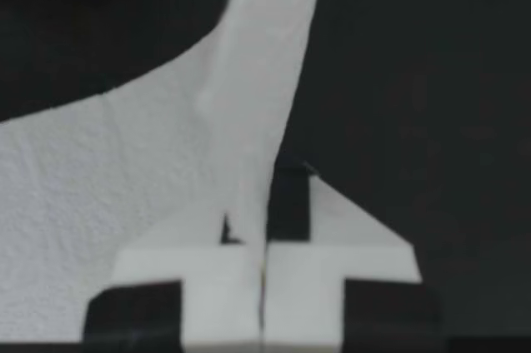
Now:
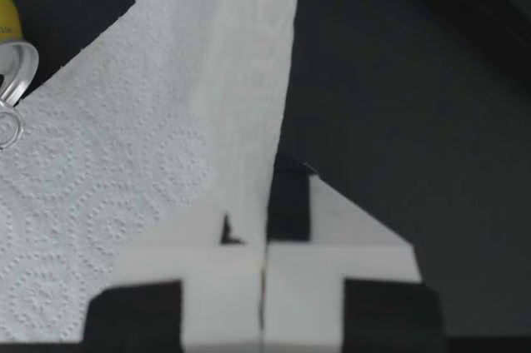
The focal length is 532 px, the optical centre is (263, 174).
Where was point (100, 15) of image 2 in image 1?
out of view
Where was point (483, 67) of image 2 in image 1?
out of view
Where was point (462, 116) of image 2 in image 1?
out of view
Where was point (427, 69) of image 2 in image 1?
out of view
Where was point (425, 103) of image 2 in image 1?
out of view
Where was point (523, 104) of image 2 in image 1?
out of view
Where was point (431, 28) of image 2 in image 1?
out of view
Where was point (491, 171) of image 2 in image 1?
out of view
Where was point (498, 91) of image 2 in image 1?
out of view
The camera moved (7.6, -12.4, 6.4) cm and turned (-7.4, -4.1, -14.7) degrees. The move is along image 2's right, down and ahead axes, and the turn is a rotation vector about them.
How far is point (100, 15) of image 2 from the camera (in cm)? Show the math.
In image 1: out of view, so can't triangulate
Estimated depth ≈ 19.7 cm
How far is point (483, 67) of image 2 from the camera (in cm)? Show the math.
In image 1: out of view, so can't triangulate
Estimated depth ≈ 21.8 cm
